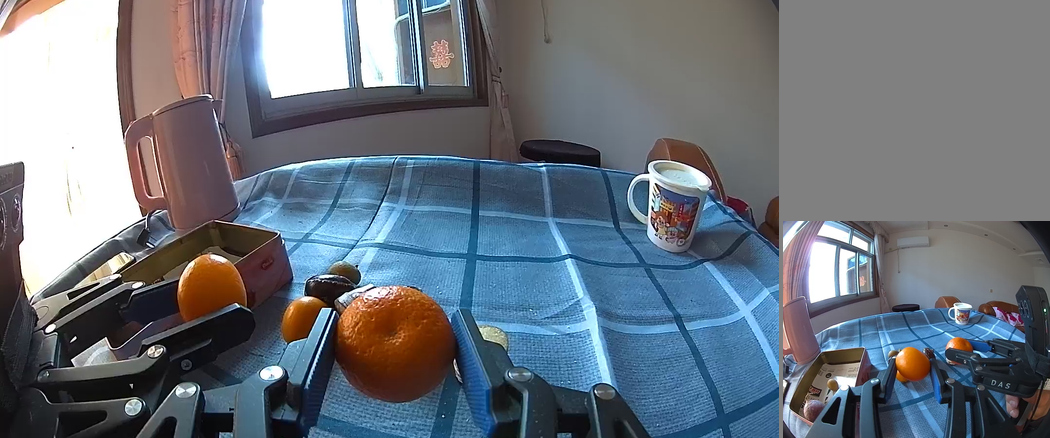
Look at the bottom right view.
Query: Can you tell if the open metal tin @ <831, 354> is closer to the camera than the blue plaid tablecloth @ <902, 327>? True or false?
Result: True
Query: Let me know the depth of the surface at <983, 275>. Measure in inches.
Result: Looks like 80.6 inches.
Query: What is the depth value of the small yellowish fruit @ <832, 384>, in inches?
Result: 5.1 inches from the camera.
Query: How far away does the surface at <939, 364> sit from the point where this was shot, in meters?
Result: It's 0.228 meters away.
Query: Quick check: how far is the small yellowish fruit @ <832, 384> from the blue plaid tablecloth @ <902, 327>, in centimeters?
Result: approx 34.2 centimeters
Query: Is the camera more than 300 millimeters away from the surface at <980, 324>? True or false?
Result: True
